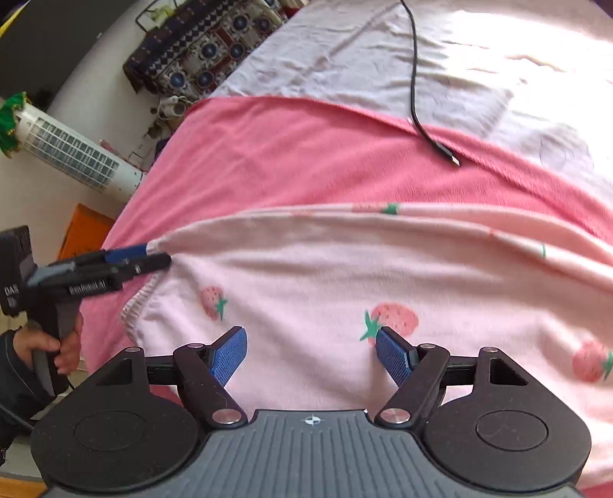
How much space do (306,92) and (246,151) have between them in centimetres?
10.4

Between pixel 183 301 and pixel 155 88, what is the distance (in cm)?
122.3

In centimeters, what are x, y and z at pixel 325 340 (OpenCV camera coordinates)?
(0.9, 5.2, 18.9)

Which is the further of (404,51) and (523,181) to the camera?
(404,51)

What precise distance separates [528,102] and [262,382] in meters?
0.330

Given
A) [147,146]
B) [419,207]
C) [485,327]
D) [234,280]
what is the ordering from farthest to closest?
[147,146]
[234,280]
[419,207]
[485,327]

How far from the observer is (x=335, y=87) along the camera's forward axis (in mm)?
283

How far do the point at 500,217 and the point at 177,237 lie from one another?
0.910ft

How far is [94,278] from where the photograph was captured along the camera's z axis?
0.190 m

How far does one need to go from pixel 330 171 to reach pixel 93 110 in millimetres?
1422

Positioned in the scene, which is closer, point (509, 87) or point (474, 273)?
point (474, 273)

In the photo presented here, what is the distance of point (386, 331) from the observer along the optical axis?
130mm

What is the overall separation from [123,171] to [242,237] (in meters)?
1.132

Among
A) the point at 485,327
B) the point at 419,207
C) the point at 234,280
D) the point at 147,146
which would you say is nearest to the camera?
the point at 485,327

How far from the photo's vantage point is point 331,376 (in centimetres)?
17.7

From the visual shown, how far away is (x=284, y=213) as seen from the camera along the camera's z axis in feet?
0.724

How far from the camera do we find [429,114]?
0.215m

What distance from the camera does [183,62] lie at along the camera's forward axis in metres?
0.932

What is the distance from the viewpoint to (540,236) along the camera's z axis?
13.7 centimetres

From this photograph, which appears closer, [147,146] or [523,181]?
[523,181]

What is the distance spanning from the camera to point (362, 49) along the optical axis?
0.947 ft

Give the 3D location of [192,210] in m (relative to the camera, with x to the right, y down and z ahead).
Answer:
(-0.144, -0.065, 0.320)

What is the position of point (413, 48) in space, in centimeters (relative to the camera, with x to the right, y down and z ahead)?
(11.9, -25.2, 25.0)
